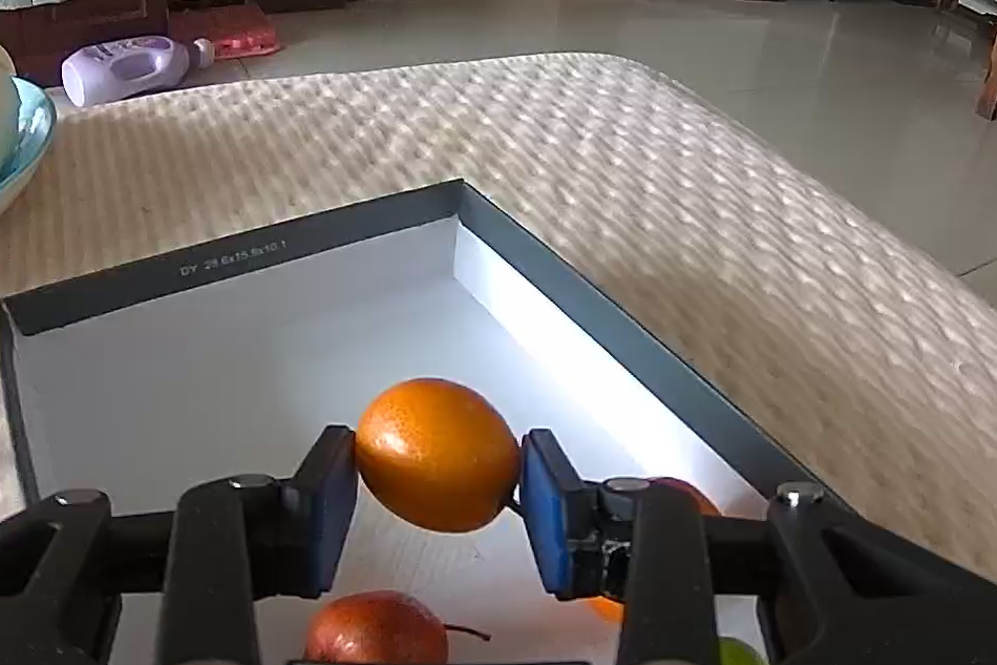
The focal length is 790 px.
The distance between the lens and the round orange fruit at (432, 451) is 5 inches.
